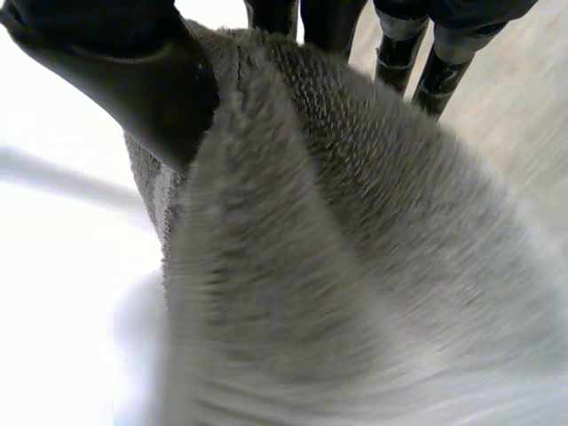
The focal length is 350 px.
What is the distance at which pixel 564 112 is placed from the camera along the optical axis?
56.0 cm

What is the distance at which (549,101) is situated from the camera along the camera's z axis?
57.4 cm

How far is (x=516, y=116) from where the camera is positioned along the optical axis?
0.607 m

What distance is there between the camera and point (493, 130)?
63.1cm

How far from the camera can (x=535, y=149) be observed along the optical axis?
582mm

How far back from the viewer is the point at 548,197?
56.3 cm

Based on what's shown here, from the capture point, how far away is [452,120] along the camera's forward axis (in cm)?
68.4

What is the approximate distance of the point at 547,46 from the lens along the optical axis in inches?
23.02
